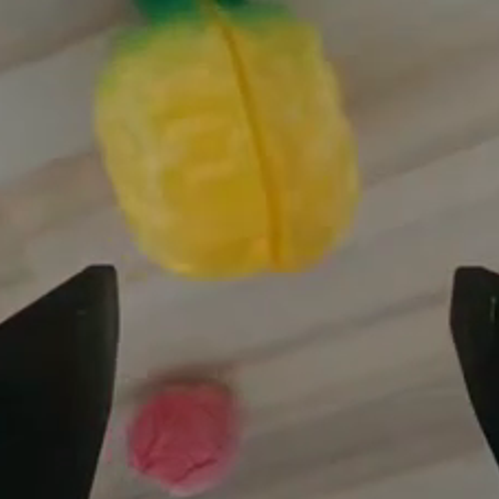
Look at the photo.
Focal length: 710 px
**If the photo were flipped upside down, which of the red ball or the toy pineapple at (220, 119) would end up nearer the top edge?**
The red ball

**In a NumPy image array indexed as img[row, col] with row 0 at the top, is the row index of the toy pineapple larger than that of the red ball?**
No

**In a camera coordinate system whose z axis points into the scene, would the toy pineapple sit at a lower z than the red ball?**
Yes

